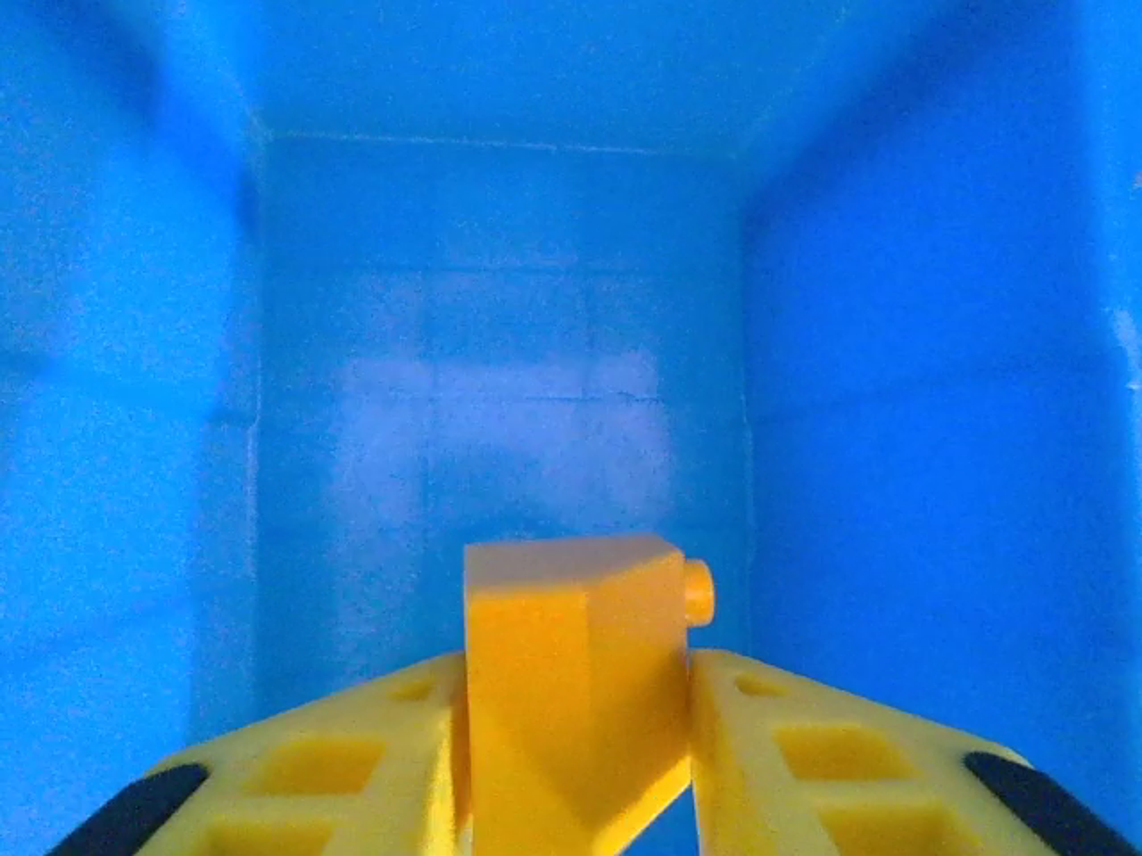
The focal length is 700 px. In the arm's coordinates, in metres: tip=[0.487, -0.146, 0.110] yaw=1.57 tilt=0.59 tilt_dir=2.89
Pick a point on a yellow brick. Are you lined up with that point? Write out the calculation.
Yellow brick: pixel (566, 625)
Going straight down, the gripper lands at: (583, 687)
Gap right in the image ≈ -0.005 m
Gap up in the image ≈ 0.012 m
Image right, in the arm's axes = (cos(yaw), sin(yaw)) = (cos(1.57), sin(1.57)) = (0.001, 1.000)
Image up, in the arm's axes = (-sin(yaw), cos(yaw)) = (-1.000, 0.001)
Move = gap right × image right + gap up × image up = -0.005 × (0.001, 1.000) + 0.012 × (-1.000, 0.001) = (-0.012, -0.005) m
New position = tip + move = (0.487, -0.146) + (-0.012, -0.005) = (0.475, -0.151) m
Distance to move = √((-0.012)² + (-0.005)²) = 0.013 m
Lined up (within 0.02 m)? 0.013 < 0.02, so yes
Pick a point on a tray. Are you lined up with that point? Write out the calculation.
Tray: pixel (502, 391)
Going straight down, the gripper lands at: (583, 687)
Gap right in the image ≈ -0.007 m
Gap up in the image ≈ 0.054 m
Image right, in the arm's axes = (cos(yaw), sin(yaw)) = (cos(1.57), sin(1.57)) = (0.001, 1.000)
Image up, in the arm's axes = (-sin(yaw), cos(yaw)) = (-1.000, 0.001)
Move = gap right × image right + gap up × image up = -0.007 × (0.001, 1.000) + 0.054 × (-1.000, 0.001) = (-0.054, -0.007) m
New position = tip + move = (0.487, -0.146) + (-0.054, -0.007) = (0.433, -0.153) m
Distance to move = √((-0.054)² + (-0.007)²) = 0.054 m
Lined up (within 0.02 m)? 0.054 ≥ 0.02, so no
